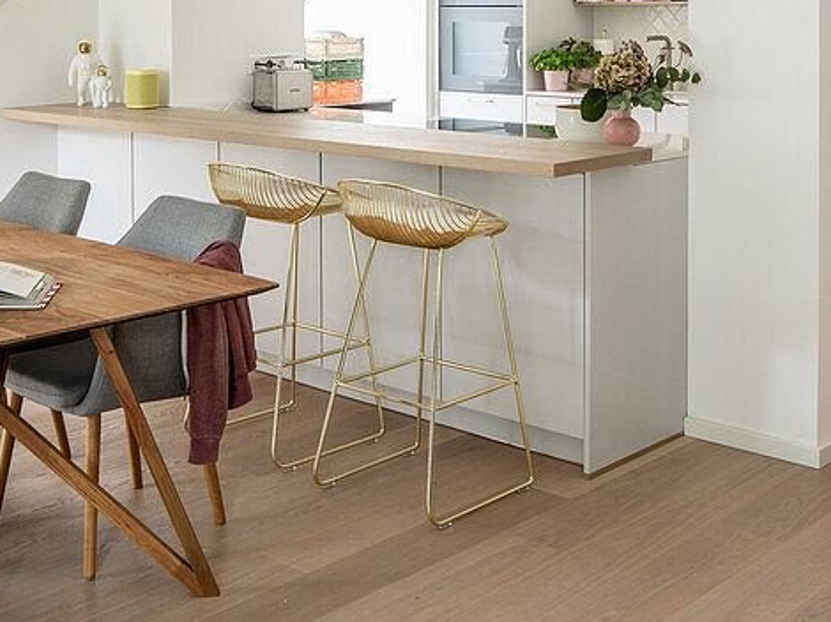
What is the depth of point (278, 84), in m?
5.719
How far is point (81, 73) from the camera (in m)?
5.682
